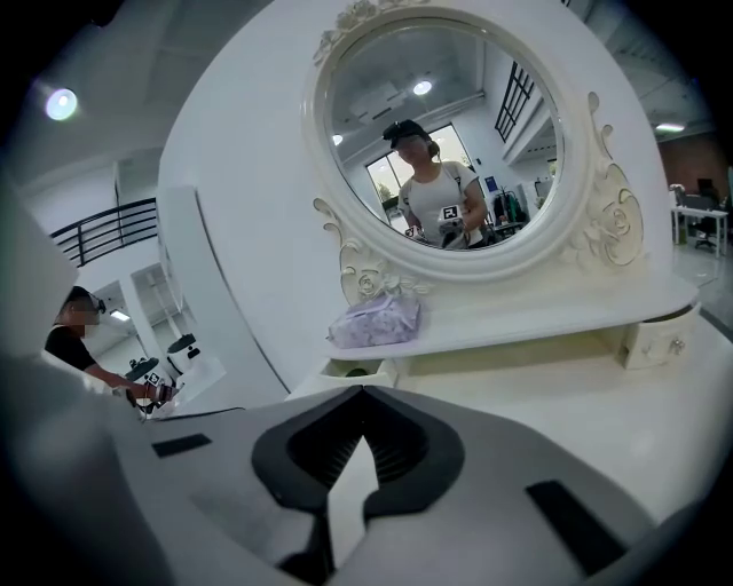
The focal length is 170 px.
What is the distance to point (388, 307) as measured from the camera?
284 mm

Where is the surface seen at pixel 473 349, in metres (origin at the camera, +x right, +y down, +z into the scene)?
(0.216, 0.098, 0.311)

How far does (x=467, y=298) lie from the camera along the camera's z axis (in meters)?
0.300

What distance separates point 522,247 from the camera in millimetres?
216

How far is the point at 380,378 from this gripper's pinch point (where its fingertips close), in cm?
16.2

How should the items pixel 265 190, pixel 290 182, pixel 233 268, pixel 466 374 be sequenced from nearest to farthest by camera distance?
pixel 466 374, pixel 290 182, pixel 265 190, pixel 233 268

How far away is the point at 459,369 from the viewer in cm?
28.6

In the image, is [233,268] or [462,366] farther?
[233,268]

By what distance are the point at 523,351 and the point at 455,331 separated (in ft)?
0.490

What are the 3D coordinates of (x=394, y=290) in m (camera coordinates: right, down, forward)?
(0.059, -0.024, 0.365)

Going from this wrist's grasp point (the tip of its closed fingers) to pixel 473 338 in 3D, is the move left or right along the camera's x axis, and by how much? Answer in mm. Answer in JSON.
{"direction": "right", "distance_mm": 157}

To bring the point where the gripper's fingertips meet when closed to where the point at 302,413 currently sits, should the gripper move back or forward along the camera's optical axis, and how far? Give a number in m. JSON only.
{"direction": "back", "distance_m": 0.037}

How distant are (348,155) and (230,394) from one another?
3.900 ft

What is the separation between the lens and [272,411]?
0.069 meters

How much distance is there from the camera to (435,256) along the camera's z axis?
0.950 feet

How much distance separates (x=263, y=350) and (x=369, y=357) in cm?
94.8

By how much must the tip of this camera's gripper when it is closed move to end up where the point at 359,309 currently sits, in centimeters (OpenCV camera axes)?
(-0.7, -3.7, 21.4)

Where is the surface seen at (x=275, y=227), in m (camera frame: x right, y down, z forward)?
(-0.297, -0.242, 0.502)

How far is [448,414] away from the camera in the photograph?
6.7 cm

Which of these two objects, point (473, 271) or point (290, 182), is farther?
point (290, 182)

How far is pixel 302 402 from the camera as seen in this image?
0.082m

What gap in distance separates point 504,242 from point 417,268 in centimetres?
16.1

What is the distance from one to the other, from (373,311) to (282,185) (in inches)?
18.06

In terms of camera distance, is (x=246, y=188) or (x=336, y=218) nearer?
(x=336, y=218)

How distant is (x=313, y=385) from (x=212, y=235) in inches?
39.56

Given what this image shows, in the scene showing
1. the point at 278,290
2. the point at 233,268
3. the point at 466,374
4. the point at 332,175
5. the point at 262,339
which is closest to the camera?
the point at 466,374

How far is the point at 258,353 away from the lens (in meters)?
0.942
